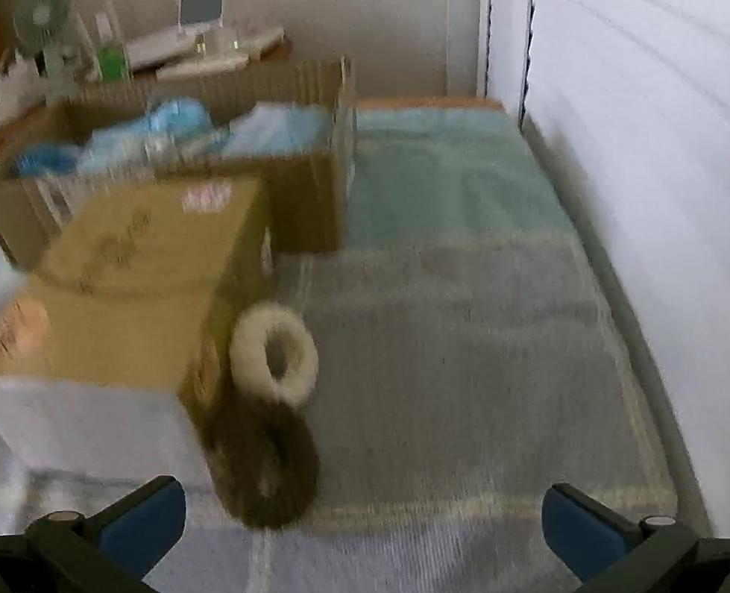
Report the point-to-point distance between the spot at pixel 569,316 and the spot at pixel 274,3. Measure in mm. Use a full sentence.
Measured in 3D, the distance from the spot at pixel 569,316 to the spot at pixel 274,3 is 873 millimeters.
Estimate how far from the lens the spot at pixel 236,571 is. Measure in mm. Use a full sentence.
The estimated depth of the spot at pixel 236,571 from the camera is 169 millimeters.
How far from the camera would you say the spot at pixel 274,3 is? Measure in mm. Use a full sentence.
The camera sees the spot at pixel 274,3 at a depth of 887 millimeters.
